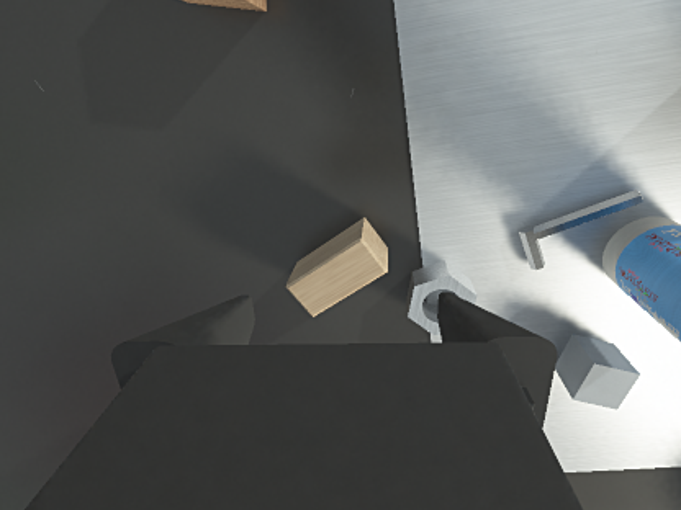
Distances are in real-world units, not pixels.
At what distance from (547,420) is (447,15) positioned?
11.39 inches

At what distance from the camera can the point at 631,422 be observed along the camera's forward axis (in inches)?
11.27

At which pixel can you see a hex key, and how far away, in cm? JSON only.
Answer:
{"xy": [568, 223], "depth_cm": 22.0}

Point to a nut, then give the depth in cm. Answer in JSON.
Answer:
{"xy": [432, 281], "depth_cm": 23.2}

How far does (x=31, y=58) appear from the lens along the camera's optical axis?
22.4 centimetres

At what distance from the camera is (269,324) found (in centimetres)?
28.4

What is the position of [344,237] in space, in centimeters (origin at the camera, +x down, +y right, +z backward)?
(-1.1, 0.3, -23.1)

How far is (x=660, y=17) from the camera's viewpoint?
7.09 inches

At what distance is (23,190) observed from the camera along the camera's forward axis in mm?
260

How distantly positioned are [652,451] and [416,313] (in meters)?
0.24

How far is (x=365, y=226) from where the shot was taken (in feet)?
0.76

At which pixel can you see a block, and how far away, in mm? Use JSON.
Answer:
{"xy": [596, 371], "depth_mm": 235}

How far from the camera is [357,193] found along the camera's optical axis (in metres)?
0.24

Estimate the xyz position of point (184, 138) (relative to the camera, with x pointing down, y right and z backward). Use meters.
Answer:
(-0.070, -0.092, -0.233)

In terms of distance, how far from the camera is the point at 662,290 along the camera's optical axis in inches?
7.21
